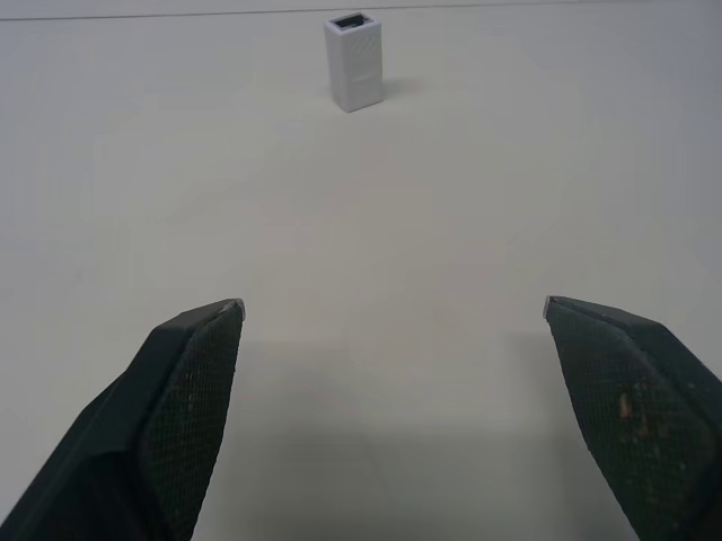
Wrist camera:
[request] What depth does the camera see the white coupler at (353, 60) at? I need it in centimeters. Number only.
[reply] 19.7
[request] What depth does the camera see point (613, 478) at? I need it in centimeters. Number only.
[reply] 7.4
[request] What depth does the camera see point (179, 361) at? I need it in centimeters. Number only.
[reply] 6.8
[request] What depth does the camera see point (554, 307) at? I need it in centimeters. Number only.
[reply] 9.9
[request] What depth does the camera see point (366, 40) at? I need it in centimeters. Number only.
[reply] 19.4
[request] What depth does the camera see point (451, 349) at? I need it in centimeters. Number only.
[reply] 11.6
